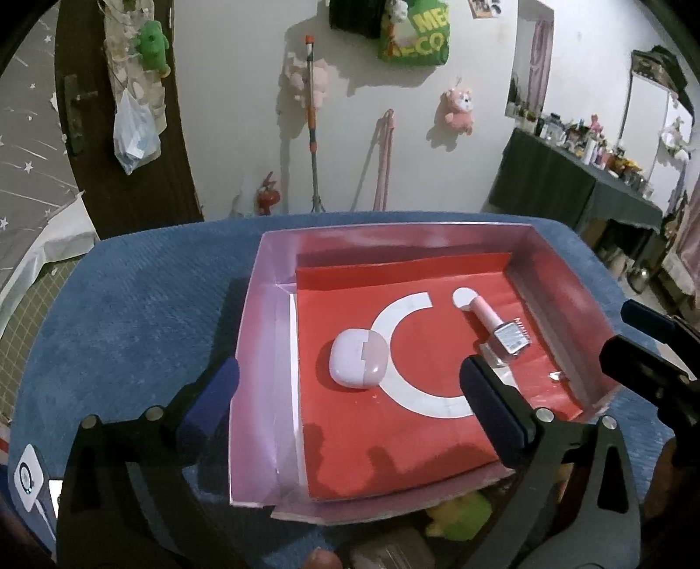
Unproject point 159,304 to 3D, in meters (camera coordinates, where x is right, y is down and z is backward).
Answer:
(-0.219, 0.029, -0.260)

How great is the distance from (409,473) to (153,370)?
243mm

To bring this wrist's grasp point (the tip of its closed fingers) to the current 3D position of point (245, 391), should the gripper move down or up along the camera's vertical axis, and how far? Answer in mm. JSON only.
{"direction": "down", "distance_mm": 34}

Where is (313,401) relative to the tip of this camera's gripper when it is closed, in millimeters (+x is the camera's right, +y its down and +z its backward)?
(-27, 61, -68)

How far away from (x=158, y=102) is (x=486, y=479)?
1.369 m

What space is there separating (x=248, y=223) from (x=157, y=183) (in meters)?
0.922

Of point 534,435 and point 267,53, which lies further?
point 267,53

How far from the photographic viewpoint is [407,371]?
220mm

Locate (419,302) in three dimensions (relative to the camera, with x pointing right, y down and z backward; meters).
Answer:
(0.076, 0.023, -0.275)

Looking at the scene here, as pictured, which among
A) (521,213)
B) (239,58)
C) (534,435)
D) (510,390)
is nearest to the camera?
(534,435)

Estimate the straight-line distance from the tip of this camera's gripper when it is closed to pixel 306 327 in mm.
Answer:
126

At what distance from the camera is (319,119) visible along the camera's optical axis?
3.766 feet

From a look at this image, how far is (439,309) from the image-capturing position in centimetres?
26.9

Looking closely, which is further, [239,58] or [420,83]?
[420,83]

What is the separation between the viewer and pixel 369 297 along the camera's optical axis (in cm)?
27.7

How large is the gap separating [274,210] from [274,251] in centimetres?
133.9

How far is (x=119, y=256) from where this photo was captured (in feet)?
1.057

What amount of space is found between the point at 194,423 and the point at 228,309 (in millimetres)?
211

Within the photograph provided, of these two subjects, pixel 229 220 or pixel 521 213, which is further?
pixel 521 213

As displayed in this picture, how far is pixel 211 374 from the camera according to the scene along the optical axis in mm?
87

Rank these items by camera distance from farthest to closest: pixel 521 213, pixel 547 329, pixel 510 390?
pixel 521 213 → pixel 547 329 → pixel 510 390

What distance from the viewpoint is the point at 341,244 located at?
26.6cm

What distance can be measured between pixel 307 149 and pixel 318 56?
49.8cm

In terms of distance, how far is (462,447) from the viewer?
0.166 m

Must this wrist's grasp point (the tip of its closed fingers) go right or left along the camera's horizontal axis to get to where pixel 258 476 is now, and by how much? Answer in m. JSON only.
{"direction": "left", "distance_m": 0.053}

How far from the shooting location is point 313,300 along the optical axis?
0.893 feet

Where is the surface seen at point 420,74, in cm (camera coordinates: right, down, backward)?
(35.8, -99.9, -100.3)
